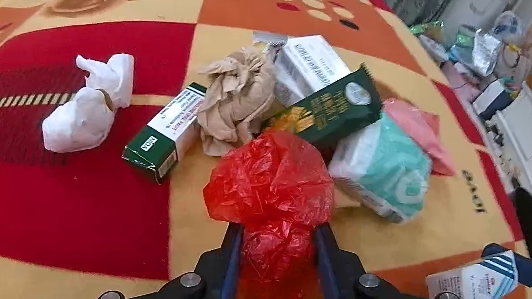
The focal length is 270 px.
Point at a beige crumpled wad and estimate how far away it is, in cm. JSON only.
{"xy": [234, 98], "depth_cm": 16.2}
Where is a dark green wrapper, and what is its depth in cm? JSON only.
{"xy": [326, 111], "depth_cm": 16.6}
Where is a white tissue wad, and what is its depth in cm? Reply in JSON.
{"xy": [85, 111], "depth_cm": 13.1}
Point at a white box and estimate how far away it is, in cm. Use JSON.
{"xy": [309, 67], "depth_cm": 21.1}
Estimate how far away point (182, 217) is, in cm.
15.2
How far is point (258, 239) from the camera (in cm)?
10.9
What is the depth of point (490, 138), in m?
1.469
